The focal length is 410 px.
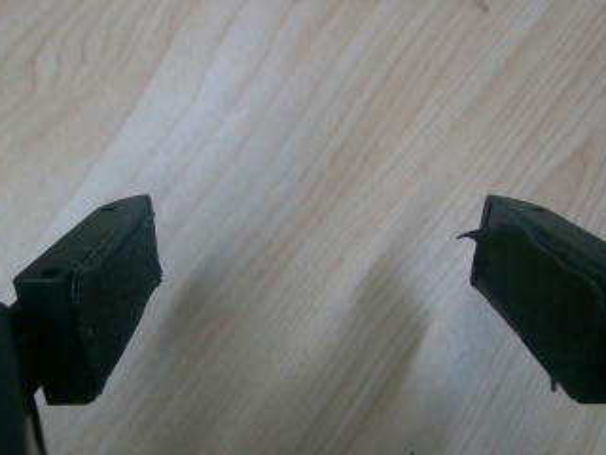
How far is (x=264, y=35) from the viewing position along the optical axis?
0.14 meters

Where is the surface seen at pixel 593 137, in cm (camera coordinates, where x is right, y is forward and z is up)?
(10.0, 14.5, 3.1)

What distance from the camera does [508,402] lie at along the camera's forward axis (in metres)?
0.11

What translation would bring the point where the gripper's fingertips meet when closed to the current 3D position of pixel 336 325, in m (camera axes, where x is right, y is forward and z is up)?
(0.003, 0.003, -0.025)

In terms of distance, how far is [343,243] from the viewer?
0.12m

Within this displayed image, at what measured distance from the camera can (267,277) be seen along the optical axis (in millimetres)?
117

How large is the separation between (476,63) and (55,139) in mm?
145

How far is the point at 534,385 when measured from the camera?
115mm

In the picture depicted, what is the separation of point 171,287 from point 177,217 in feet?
0.07

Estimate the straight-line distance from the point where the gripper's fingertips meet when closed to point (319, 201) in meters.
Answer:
0.02

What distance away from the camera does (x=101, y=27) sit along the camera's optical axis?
0.457 ft

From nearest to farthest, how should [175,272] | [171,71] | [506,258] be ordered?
[506,258]
[175,272]
[171,71]

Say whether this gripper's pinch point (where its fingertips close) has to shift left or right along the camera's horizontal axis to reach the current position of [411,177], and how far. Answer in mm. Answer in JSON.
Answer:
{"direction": "right", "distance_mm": 29}

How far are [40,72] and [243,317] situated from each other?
0.342 ft

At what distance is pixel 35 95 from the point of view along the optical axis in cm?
12.8

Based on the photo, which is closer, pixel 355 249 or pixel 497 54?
pixel 355 249

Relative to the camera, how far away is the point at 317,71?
0.14 metres

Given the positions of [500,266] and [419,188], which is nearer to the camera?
[500,266]

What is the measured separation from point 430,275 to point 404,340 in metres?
0.02

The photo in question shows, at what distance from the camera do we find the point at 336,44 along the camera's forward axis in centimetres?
14.7

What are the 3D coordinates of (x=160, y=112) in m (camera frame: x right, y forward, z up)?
(-0.046, 0.130, 0.037)

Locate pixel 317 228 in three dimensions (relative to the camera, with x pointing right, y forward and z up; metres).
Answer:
(0.004, 0.123, 0.000)

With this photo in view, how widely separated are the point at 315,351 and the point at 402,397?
2.6cm

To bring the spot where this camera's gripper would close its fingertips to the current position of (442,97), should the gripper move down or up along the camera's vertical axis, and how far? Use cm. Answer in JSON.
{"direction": "up", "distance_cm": 4.7}

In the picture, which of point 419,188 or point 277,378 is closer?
point 277,378

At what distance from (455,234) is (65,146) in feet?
0.40

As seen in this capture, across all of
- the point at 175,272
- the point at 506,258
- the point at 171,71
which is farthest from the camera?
the point at 171,71
